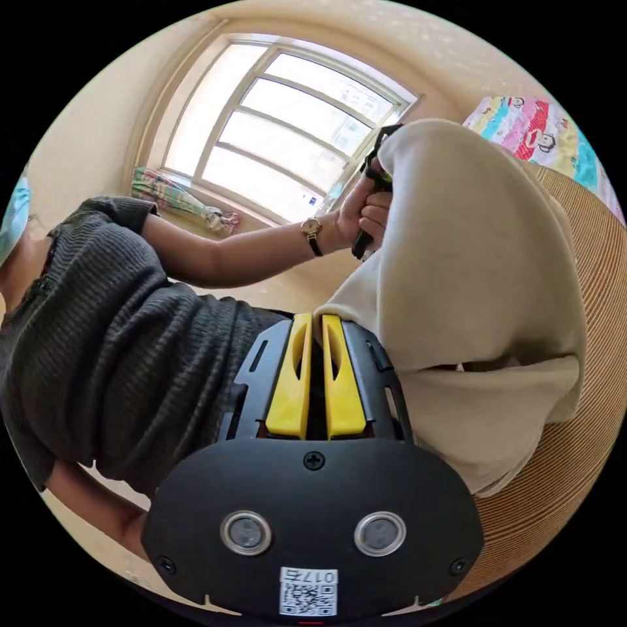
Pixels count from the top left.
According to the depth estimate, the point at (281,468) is 42 mm from the camera.
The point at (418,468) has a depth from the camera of 40 mm.
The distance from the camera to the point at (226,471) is 40 mm.
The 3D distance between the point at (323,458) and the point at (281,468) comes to 13 mm.
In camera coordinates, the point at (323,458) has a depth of 46 mm.
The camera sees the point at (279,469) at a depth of 42 mm.
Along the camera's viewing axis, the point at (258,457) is 45 mm out.
